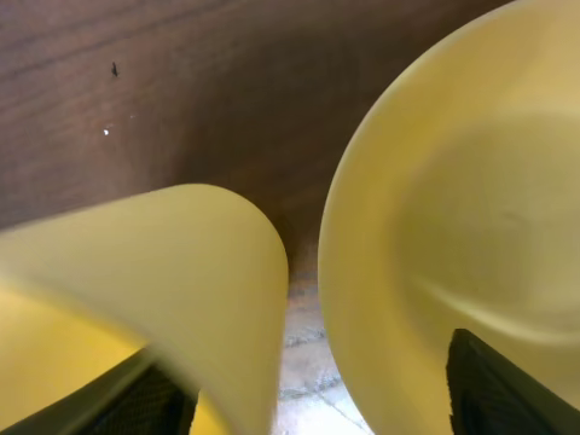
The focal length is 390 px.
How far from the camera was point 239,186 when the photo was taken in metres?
0.146

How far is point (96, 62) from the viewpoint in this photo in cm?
16.2

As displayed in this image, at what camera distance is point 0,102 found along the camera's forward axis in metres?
0.175

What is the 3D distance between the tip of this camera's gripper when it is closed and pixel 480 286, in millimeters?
62

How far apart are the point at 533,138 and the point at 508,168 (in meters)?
0.012

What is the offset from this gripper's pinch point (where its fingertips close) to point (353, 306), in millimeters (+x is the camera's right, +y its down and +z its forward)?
(8, -13, 1)

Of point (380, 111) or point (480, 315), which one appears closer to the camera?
point (380, 111)

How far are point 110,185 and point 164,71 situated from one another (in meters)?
0.050

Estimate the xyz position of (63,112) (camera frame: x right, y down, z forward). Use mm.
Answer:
(-92, -43, 167)

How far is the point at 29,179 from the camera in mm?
172

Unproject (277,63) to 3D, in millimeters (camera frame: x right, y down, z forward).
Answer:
(-4, -55, 141)

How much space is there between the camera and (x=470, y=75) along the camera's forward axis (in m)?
0.096

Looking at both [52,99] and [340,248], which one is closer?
[340,248]

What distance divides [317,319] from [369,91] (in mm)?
82

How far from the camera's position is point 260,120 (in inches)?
5.64

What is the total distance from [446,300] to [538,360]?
0.033 m

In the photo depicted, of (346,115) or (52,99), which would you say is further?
(52,99)

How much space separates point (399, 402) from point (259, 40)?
126 mm

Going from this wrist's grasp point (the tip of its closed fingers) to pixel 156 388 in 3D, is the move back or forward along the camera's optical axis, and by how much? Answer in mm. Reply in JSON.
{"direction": "back", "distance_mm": 21}

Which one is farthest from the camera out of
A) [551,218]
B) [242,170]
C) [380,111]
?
[242,170]

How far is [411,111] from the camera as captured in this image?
97mm

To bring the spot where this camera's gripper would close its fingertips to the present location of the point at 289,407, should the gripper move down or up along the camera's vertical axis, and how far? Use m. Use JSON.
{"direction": "down", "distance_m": 0.035}

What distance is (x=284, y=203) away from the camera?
141 millimetres

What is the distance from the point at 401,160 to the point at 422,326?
0.174 ft

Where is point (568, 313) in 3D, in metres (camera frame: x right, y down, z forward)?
(0.087, 0.030, 0.115)

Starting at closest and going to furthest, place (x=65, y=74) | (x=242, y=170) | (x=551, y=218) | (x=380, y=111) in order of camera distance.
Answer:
(x=380, y=111) < (x=551, y=218) < (x=242, y=170) < (x=65, y=74)

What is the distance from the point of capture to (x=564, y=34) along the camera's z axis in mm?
84
